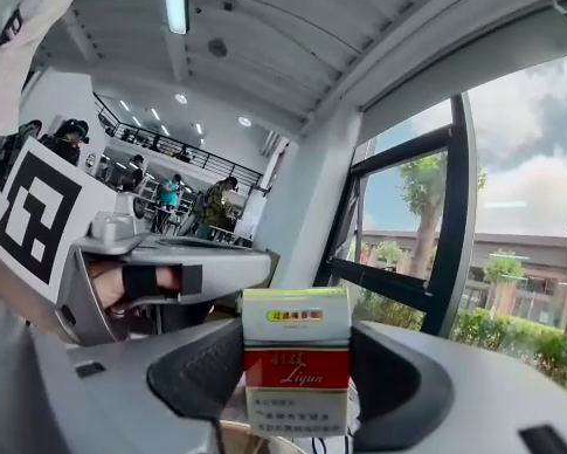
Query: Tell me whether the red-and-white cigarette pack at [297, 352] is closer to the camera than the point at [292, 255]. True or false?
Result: True
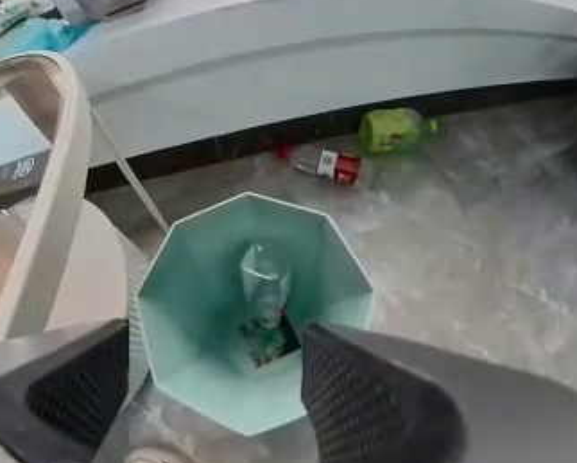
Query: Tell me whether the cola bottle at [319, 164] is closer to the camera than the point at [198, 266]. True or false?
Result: False
